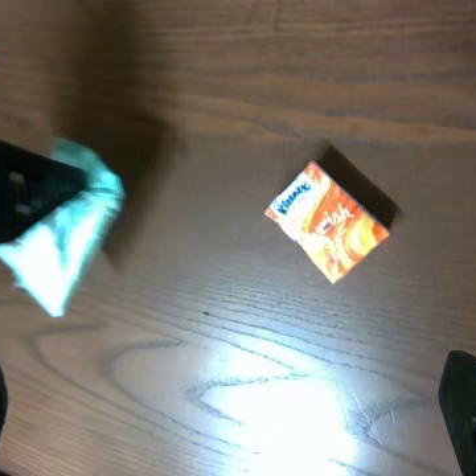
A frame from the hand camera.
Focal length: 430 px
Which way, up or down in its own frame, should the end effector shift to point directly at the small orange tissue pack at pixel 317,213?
Down.
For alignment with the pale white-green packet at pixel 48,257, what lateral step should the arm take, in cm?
14.0 cm left.
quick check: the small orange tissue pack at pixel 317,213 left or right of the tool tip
Right.
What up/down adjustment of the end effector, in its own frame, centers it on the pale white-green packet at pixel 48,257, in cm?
9.2 cm down.
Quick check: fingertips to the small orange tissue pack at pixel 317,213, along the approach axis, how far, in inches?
8.0 in.
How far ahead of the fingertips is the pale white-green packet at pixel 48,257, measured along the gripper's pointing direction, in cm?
24.3 cm.
